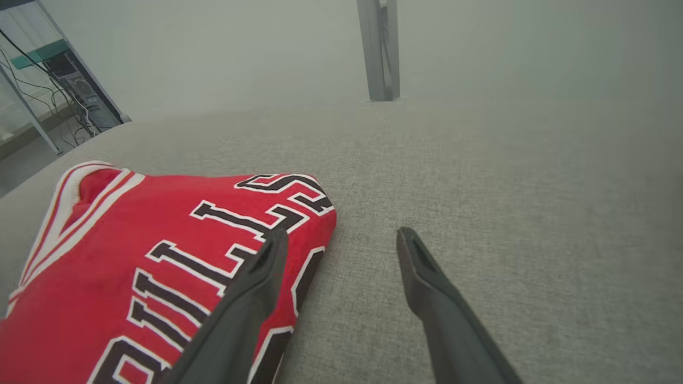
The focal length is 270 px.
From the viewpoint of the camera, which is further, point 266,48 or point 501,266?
point 266,48

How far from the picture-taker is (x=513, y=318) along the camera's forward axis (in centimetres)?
12.4

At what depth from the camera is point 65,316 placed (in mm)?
125

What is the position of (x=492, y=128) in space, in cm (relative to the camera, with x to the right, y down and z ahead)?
(14.0, -5.9, 25.3)

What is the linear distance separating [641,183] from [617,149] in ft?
0.14

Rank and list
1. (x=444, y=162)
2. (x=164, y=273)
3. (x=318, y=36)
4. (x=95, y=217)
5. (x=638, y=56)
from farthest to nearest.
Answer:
(x=318, y=36)
(x=638, y=56)
(x=444, y=162)
(x=95, y=217)
(x=164, y=273)

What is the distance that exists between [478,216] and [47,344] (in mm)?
243

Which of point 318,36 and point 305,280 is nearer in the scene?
point 305,280

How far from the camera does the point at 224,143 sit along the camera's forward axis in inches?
13.58

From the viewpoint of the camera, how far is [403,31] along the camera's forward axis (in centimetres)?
55.0

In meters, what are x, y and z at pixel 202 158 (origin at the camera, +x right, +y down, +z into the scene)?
(-0.164, -0.040, 0.322)

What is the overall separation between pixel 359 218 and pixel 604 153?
0.19 meters

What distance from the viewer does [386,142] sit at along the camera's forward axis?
0.865ft

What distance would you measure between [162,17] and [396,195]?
0.85 metres

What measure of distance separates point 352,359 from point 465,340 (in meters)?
0.08

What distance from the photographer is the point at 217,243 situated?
14.2 centimetres

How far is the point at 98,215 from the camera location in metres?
0.17

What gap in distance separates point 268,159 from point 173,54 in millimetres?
726

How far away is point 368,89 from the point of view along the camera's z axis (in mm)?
641

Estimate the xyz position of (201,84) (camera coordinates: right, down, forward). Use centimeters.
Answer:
(-41.2, -31.8, 81.3)

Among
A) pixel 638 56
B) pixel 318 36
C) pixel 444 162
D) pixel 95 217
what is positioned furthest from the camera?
pixel 318 36

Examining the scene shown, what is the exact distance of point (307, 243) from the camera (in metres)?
0.15

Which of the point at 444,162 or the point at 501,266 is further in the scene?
the point at 444,162
